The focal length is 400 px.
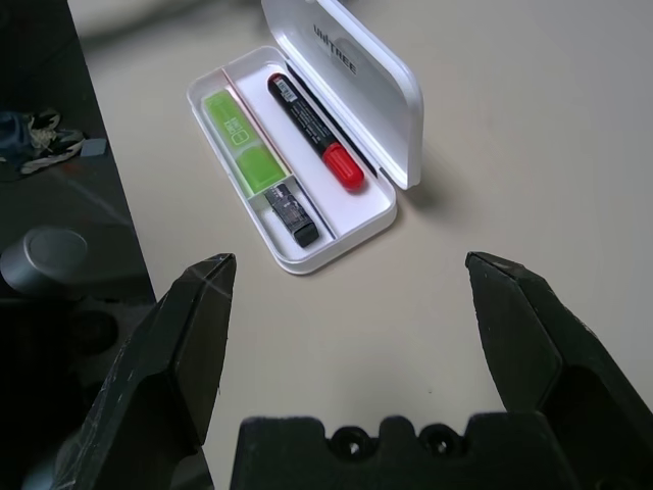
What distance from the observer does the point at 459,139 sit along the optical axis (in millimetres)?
278

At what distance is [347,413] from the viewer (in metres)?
0.212

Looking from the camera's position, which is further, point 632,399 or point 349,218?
point 349,218

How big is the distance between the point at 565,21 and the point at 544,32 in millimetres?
19

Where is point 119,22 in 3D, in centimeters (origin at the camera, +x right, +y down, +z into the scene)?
(-20.8, -23.0, 41.3)

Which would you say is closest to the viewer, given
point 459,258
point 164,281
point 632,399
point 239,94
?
point 632,399

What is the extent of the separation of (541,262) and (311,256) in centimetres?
13.2

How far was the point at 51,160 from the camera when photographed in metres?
1.440

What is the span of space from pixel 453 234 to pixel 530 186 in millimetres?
59

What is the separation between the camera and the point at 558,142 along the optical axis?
0.856 ft

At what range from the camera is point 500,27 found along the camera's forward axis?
1.041 feet

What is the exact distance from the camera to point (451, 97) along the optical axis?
0.295 meters

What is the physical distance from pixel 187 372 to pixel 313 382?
0.150 m

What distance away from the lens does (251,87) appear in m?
0.335

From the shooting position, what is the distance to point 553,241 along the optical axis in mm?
233

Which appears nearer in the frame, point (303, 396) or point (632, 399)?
point (632, 399)

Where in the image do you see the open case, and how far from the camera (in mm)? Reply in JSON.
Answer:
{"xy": [359, 222], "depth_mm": 259}

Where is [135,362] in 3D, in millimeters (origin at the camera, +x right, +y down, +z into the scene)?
(-36, 23, 77)
